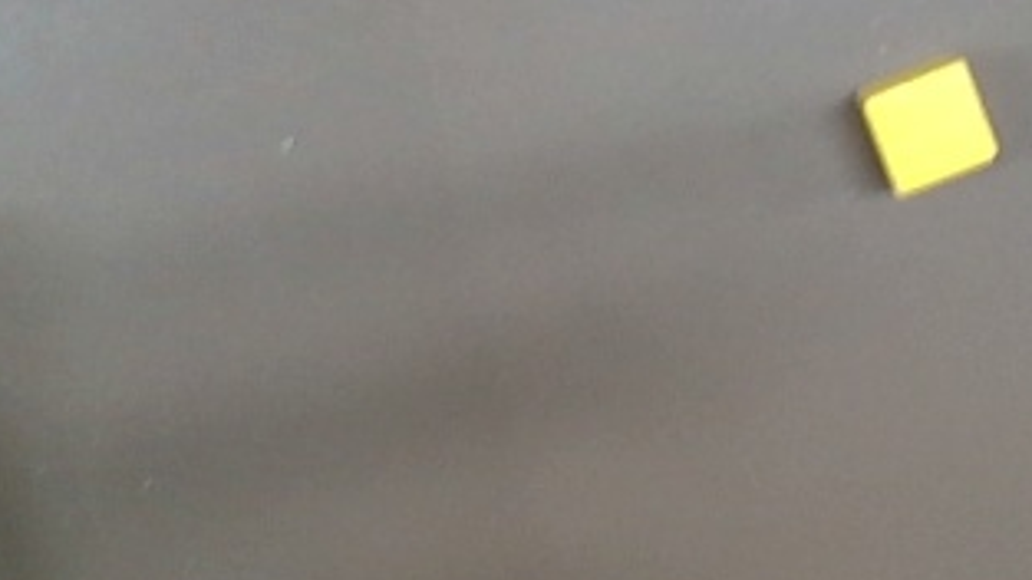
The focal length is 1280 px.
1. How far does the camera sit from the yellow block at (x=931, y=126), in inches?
Depth: 25.5 in.
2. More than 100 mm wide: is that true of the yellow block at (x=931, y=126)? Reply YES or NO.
NO
